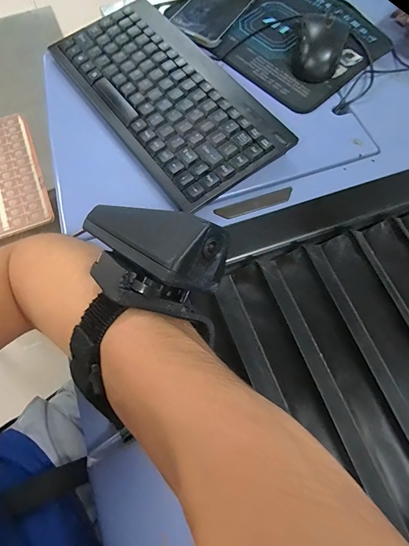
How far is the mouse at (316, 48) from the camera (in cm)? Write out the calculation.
Edges: (327, 15), (311, 83)
Real span ≈ 8.6 cm
Span in the image = √((327 - 311)² + (83 - 15)²) = 70 px
Focal length ≈ 320 px
Distance = focal length × real span / span in the image = 320 × 8.6 / 70 = 39.3 cm
